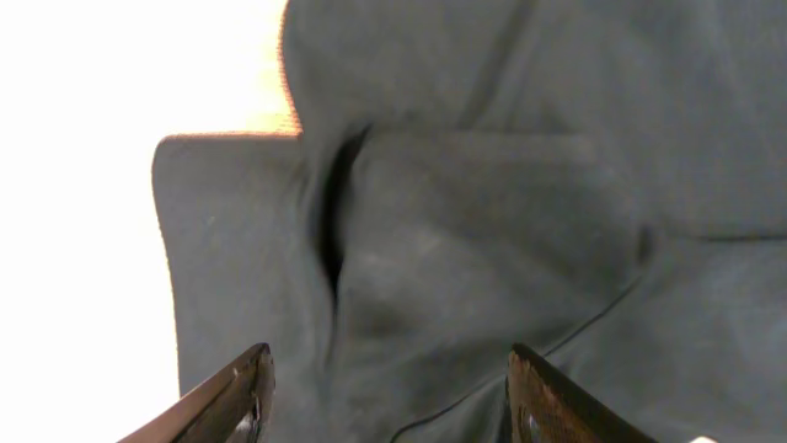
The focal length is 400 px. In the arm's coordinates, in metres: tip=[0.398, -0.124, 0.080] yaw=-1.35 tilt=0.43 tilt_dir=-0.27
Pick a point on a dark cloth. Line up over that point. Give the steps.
Dark cloth: at (523, 192)
Spot straight below the gripper: (350, 280)
Gap right in the picture ≈ 0.087 m
Gap up in the picture ≈ 0.042 m
Picture right, in the arm's axes = (cos(yaw), sin(yaw)) = (cos(-1.35), sin(-1.35)) = (0.219, -0.976)
Picture up, in the arm's axes = (-sin(yaw), cos(yaw)) = (0.976, 0.219)
Move = gap right × picture right + gap up × picture up = 0.087 × (0.219, -0.976) + 0.042 × (0.976, 0.219) = (0.060, -0.076) m
New position = tip + move = (0.398, -0.124) + (0.060, -0.076) = (0.458, -0.200) m
Length of the move = √(0.060² + (-0.076)²) = 0.097 m
Lined up to begin with (within 0.02 m)? 0.097 ≥ 0.02, so no
